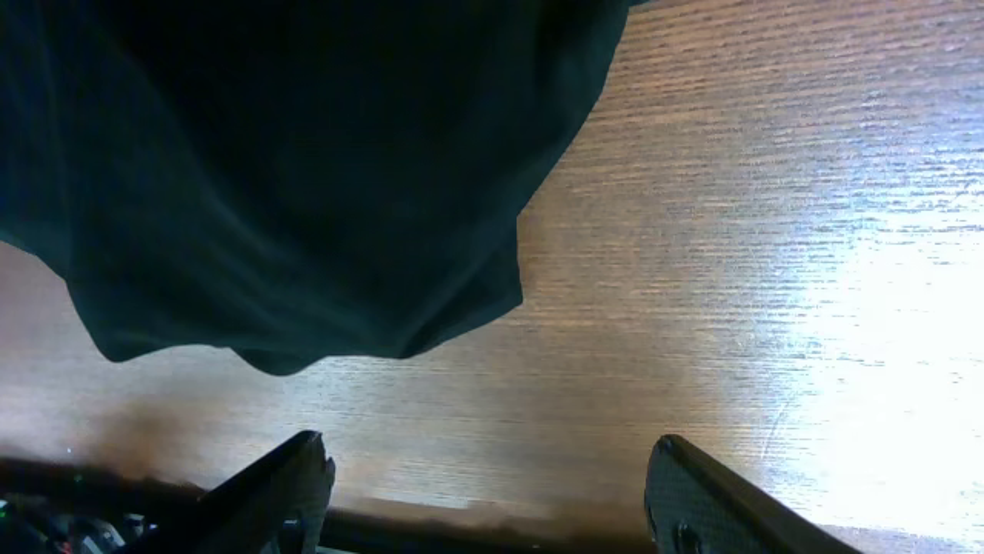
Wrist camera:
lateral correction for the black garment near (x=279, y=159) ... left
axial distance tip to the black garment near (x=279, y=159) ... 11 cm
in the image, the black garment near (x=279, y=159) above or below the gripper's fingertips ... above
